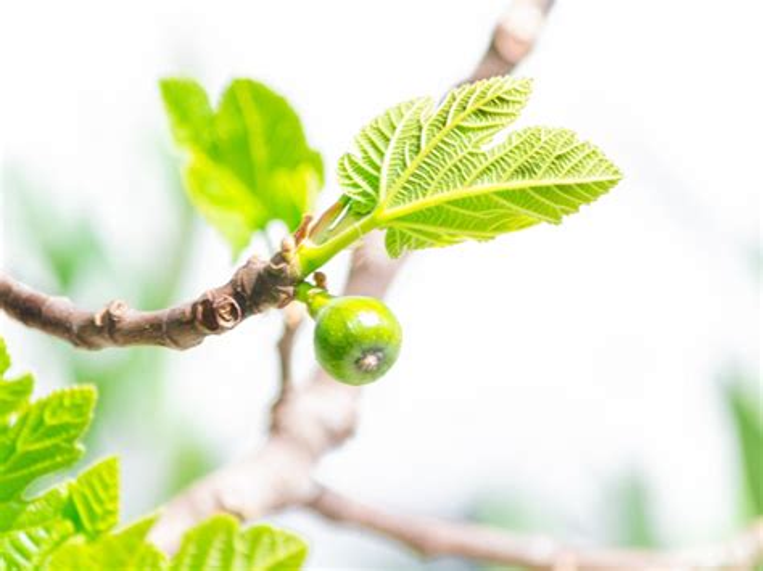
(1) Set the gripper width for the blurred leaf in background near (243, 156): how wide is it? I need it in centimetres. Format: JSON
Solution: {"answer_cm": 3.1}
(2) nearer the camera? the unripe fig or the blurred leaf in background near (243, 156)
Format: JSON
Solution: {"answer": "unripe fig"}
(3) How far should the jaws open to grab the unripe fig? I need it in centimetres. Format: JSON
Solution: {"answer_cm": 1.9}
